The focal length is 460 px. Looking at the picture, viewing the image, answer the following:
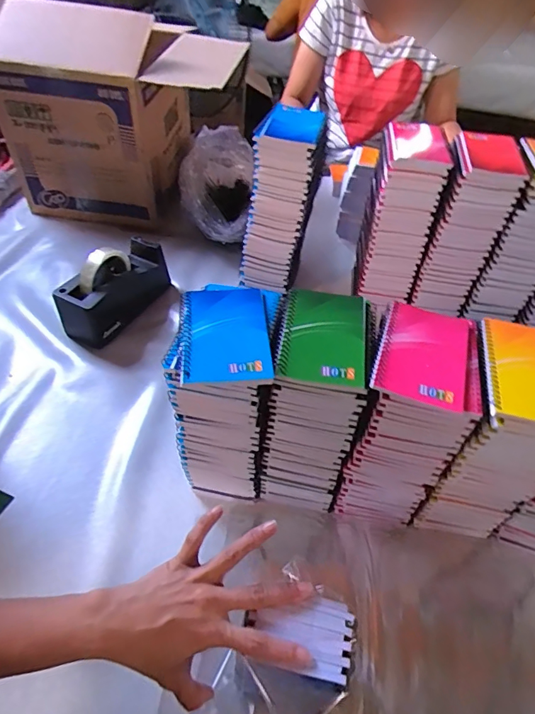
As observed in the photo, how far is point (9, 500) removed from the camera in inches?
22.23

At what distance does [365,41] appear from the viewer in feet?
3.621

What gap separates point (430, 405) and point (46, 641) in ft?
1.172

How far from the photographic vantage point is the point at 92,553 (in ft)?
1.748

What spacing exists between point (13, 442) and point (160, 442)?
0.636 ft

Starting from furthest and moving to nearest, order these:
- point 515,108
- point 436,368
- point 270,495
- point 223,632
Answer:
point 515,108
point 270,495
point 436,368
point 223,632

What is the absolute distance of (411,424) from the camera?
1.429 ft

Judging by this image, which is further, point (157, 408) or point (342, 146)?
point (342, 146)

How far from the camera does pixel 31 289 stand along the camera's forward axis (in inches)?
32.13

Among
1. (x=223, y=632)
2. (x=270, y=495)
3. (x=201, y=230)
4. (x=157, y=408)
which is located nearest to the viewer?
(x=223, y=632)

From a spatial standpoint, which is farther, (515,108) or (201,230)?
(515,108)

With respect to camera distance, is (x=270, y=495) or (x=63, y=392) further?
(x=63, y=392)

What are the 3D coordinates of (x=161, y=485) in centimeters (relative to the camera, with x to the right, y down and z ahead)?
(-13.8, 16.6, 59.4)

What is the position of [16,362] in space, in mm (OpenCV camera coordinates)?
(-381, 9, 696)

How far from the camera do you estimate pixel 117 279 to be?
73.3 cm

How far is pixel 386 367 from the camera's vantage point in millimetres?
428

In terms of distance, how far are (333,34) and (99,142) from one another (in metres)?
0.671

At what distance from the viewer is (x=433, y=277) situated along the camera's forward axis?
0.771 m

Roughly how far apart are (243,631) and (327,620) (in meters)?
0.073

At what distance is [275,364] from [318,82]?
42.15 inches

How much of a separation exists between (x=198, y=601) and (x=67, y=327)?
0.511m

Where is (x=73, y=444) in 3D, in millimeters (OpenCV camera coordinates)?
(-262, 118, 617)

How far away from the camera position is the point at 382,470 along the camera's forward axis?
48.9 cm
